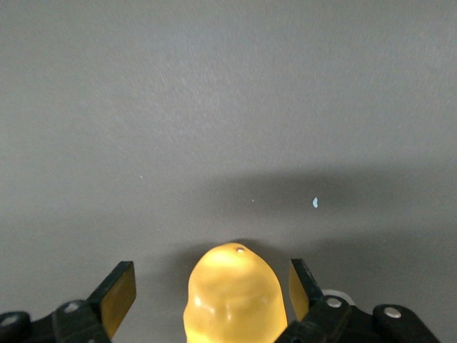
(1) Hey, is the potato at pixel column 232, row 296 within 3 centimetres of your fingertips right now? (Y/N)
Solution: Y
